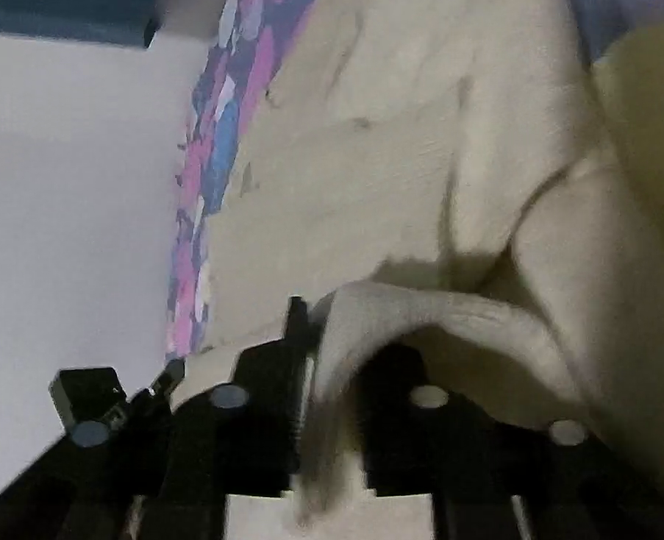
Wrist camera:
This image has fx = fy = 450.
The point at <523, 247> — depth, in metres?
0.097
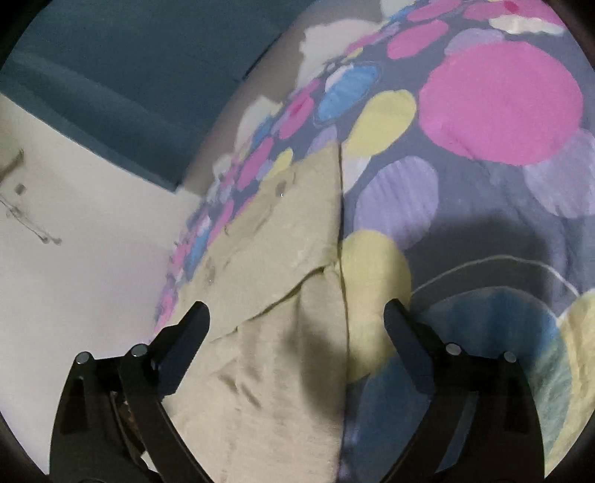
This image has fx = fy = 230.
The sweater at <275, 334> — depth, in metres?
0.171
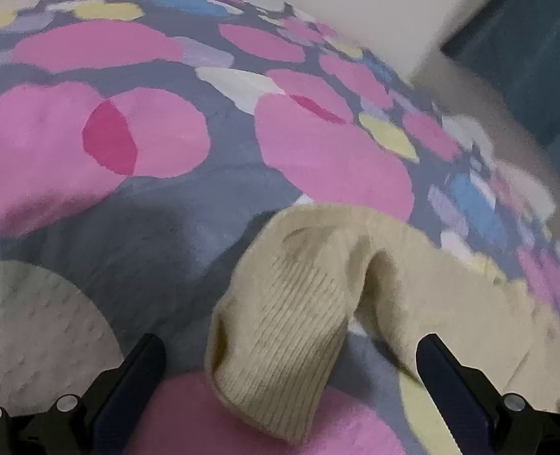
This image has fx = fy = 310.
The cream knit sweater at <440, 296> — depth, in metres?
0.191
